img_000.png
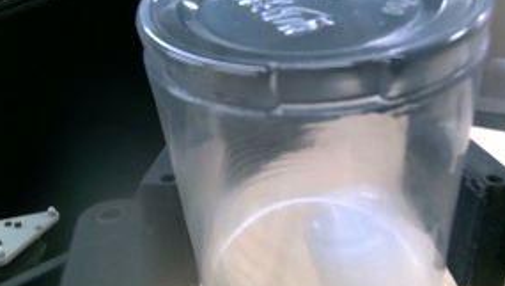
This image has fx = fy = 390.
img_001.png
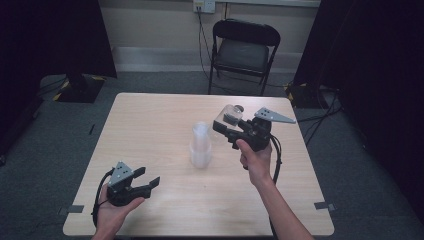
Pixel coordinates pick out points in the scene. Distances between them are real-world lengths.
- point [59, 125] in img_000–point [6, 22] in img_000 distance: 0.299 metres
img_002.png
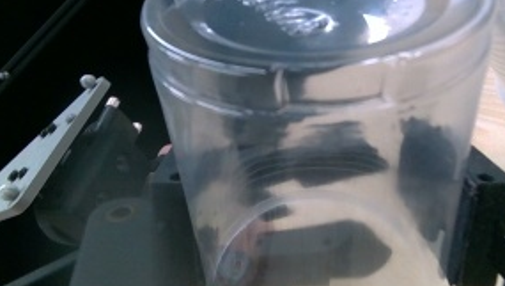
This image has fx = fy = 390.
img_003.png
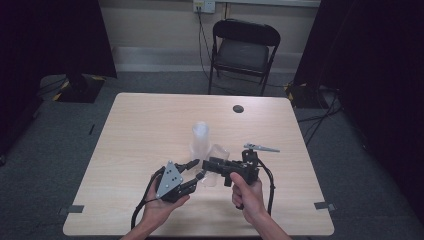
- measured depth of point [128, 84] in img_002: 1.163 metres
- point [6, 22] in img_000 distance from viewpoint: 1.026 metres
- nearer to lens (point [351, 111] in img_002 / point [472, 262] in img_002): point [351, 111] in img_002
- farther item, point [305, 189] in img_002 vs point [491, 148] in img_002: point [491, 148] in img_002
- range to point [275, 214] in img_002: 0.066 metres
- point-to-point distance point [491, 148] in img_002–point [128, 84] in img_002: 1.058 metres
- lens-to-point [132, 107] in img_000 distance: 1.223 metres
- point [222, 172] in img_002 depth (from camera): 0.065 metres
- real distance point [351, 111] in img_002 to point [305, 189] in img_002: 0.015 metres
